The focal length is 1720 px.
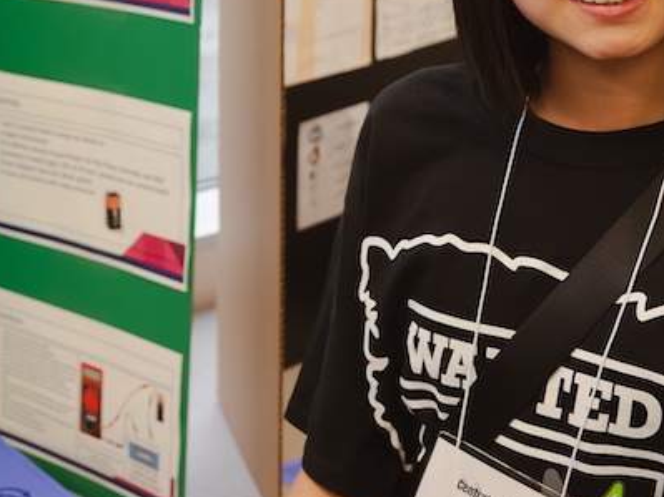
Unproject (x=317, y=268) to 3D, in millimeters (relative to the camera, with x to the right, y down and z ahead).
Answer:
(-18, 23, 2036)

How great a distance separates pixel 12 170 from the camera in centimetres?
194

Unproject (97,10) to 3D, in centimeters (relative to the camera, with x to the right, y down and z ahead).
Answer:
(-25, -25, 180)

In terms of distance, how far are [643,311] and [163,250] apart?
2.38 feet

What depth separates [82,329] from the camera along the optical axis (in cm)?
193

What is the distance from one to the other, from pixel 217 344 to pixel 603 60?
48.0 inches

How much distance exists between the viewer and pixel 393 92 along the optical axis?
4.46 ft

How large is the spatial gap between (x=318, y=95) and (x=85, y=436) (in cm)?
47

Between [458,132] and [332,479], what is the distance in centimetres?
29

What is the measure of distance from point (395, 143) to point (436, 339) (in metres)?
0.16

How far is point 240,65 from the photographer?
2007 millimetres

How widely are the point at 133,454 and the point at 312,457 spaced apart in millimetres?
581

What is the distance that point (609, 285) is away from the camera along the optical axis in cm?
121

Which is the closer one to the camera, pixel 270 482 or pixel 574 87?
pixel 574 87

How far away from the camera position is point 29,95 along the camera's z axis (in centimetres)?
190

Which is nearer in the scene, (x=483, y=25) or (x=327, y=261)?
(x=483, y=25)

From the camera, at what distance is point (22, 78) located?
190 centimetres

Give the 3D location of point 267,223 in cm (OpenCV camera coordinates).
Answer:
(-7, -3, 198)

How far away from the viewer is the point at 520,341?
124cm

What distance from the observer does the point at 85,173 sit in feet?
6.14
